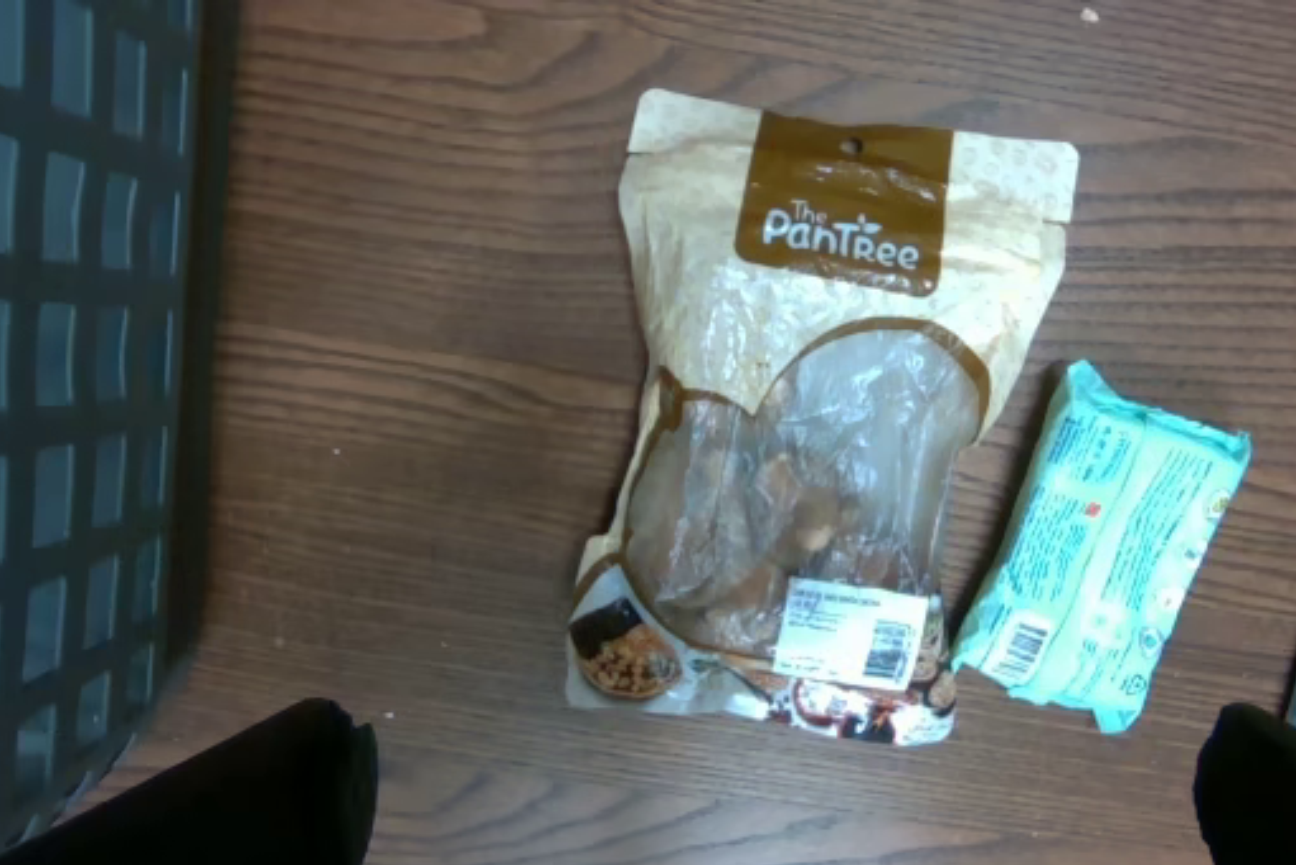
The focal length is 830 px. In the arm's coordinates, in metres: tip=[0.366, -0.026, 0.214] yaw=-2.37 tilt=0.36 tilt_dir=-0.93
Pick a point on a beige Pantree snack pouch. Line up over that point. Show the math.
Beige Pantree snack pouch: at (848, 249)
Spot straight below the gripper: (730, 497)
Gap right in the image ≈ 0.040 m
Gap up in the image ≈ 0.084 m
Image right, in the arm's axes = (cos(yaw), sin(yaw)) = (cos(-2.37), sin(-2.37)) = (-0.717, -0.697)
Image up, in the arm's axes = (-sin(yaw), cos(yaw)) = (0.697, -0.717)
Move = gap right · image right + gap up · image up = 0.040 · (-0.717, -0.697) + 0.084 · (0.697, -0.717) = (0.030, -0.088) m
Target = tip + move = (0.366, -0.026) + (0.030, -0.088) = (0.396, -0.114) m
Length of the move = √(0.030² + (-0.088)²) = 0.093 m
Lined up before the move (within 0.02 m)? 0.093 ≥ 0.02, so no
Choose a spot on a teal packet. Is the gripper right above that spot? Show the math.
Teal packet: at (1137, 470)
Spot straight below the gripper: (730, 497)
Gap right in the image ≈ 0.145 m
Gap up in the image ≈ 0.010 m
Image right, in the arm's axes = (cos(yaw), sin(yaw)) = (cos(-2.37), sin(-2.37)) = (-0.717, -0.697)
Image up, in the arm's axes = (-sin(yaw), cos(yaw)) = (0.697, -0.717)
Move = gap right · image right + gap up · image up = 0.145 · (-0.717, -0.697) + 0.010 · (0.697, -0.717) = (-0.097, -0.108) m
Target = tip + move = (0.366, -0.026) + (-0.097, -0.108) = (0.269, -0.134) m
Length of the move = √((-0.097)² + (-0.108)²) = 0.145 m
Lined up (within 0.02 m)? 0.145 ≥ 0.02, so no
